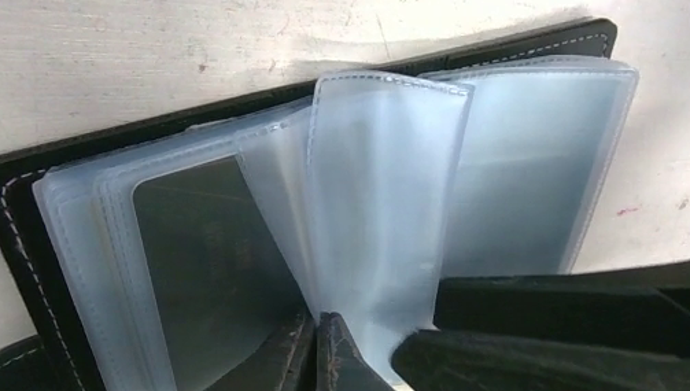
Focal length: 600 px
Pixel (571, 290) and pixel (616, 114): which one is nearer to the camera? pixel (571, 290)
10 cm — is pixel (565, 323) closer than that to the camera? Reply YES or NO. NO
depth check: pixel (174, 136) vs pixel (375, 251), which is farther pixel (375, 251)
